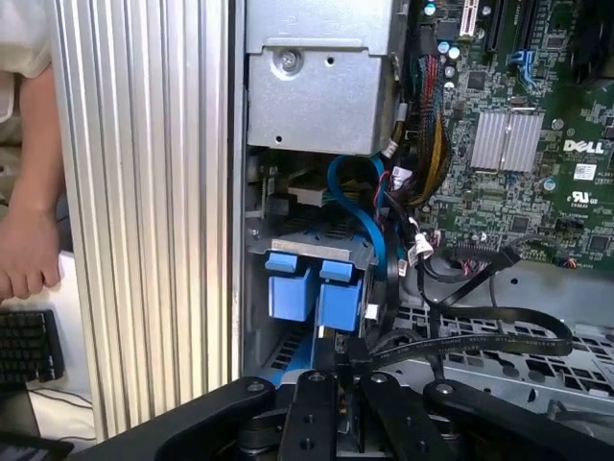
What's the camera's distance to the spot at (453, 317)?
A: 329 mm
B: 89 mm
C: 213 mm
D: 138 mm
A
what is distance of the black keyboard at (29, 347) to the camera
A: 294 mm
B: 645 mm
B
Tell me the distance from the viewpoint to the spot at (488, 227).
A: 801 mm
B: 191 mm
C: 497 mm
D: 308 mm
D
Checking: how far is the spot at (514, 86) from my camera right now?
A: 277 mm
B: 580 mm
A
Identify the one closer to the camera: the spot at (235, 146) or the spot at (113, 175).
A: the spot at (235, 146)
B: the spot at (113, 175)
A
Pick the nearer of the spot at (299, 29) and the spot at (321, 444).
A: the spot at (299, 29)
B: the spot at (321, 444)
B
